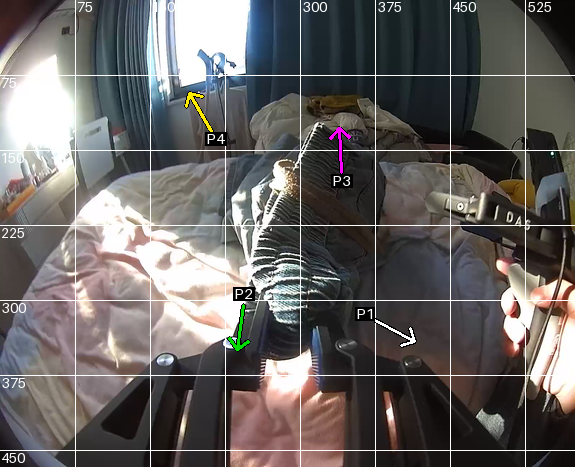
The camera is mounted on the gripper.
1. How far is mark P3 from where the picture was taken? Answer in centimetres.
90.5
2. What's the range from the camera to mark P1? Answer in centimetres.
21.9
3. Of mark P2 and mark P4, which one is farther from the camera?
mark P4
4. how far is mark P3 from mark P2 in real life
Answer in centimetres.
105.0
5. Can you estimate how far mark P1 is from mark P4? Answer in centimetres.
186.4
